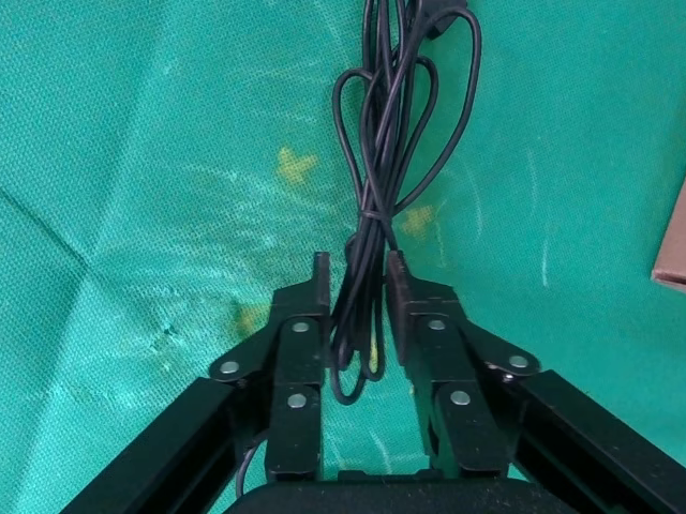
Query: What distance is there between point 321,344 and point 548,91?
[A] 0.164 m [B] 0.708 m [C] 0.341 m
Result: A
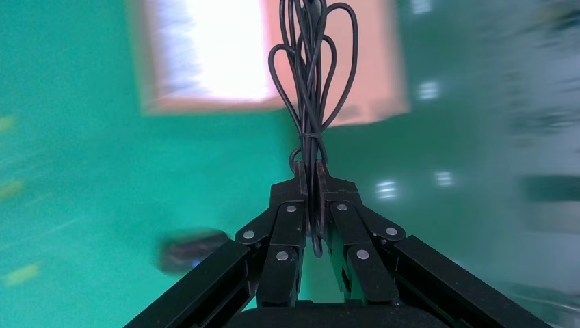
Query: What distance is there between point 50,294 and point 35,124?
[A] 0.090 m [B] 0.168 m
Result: B
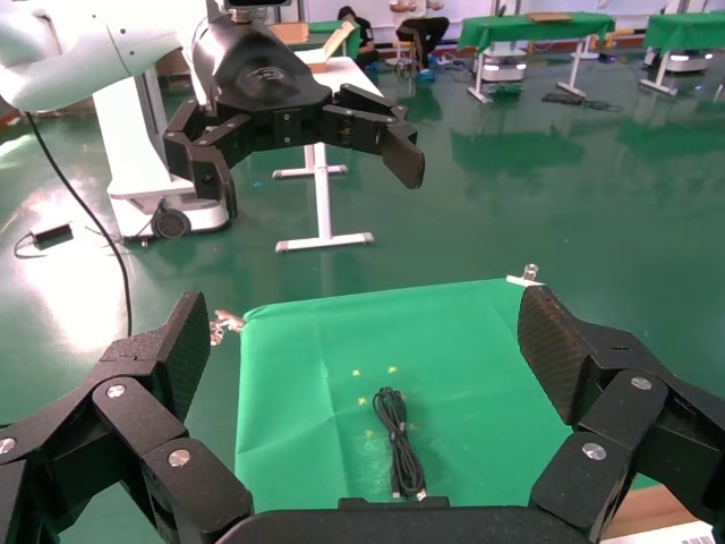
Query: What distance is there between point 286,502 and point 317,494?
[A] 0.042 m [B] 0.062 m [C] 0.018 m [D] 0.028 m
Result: A
